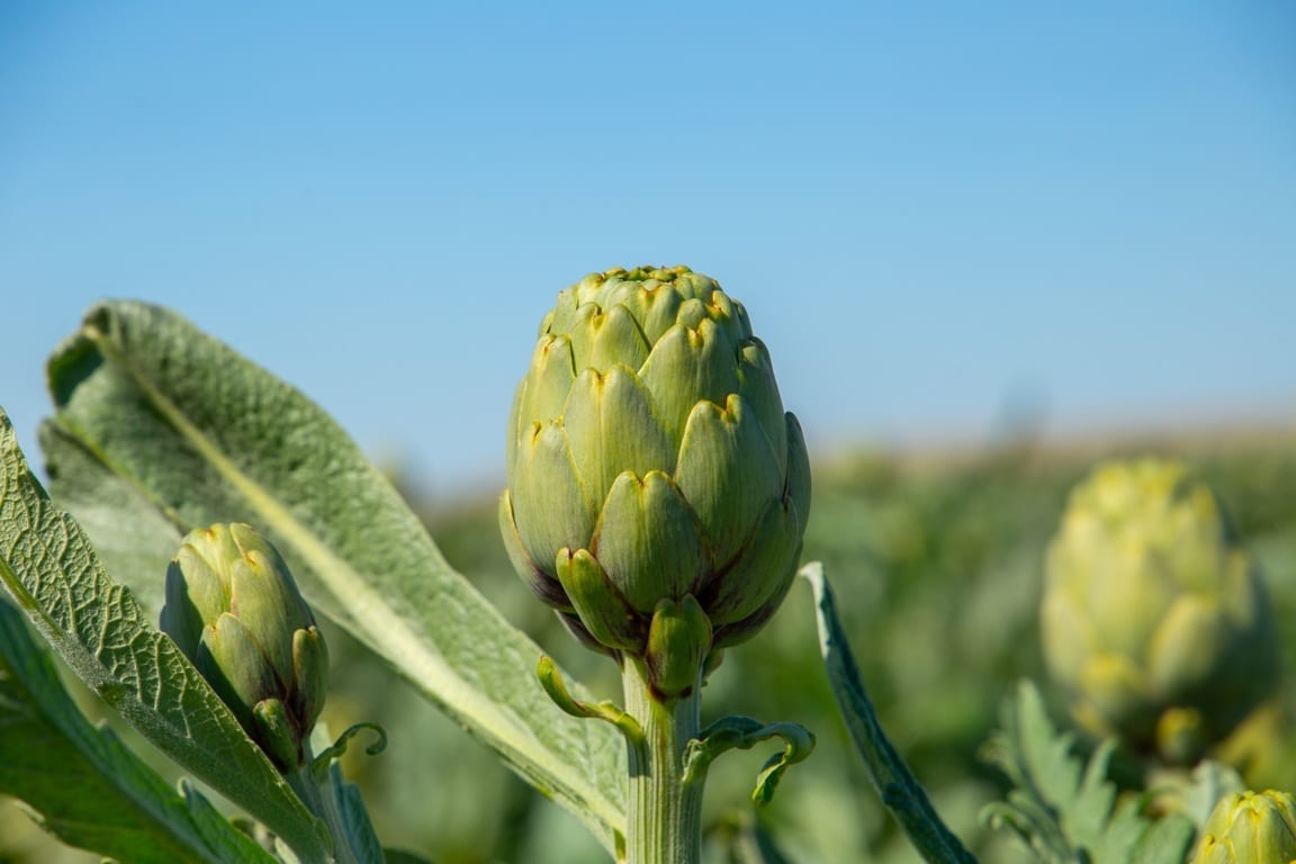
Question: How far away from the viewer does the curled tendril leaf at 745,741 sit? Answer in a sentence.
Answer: The curled tendril leaf at 745,741 lies at roughly 496 millimetres from the camera.

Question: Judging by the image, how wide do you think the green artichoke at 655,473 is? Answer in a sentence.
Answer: The estimated width of the green artichoke at 655,473 is 73 millimetres.

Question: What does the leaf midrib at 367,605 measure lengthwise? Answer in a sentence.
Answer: The actual length of the leaf midrib at 367,605 is close to 211 millimetres.

